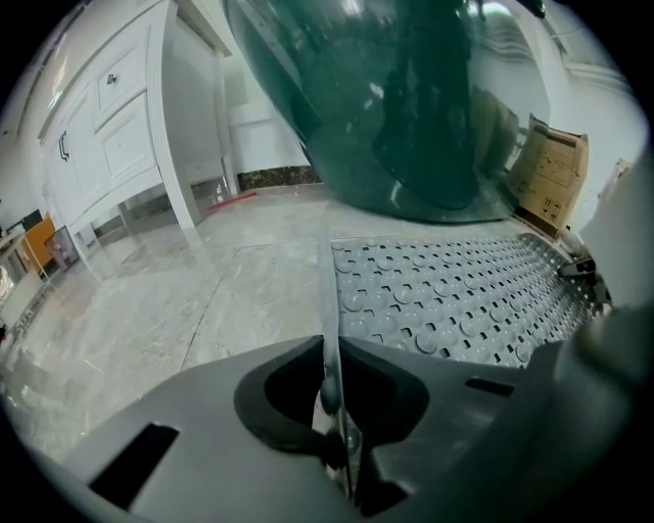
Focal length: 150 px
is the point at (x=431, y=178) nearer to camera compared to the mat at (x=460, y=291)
no

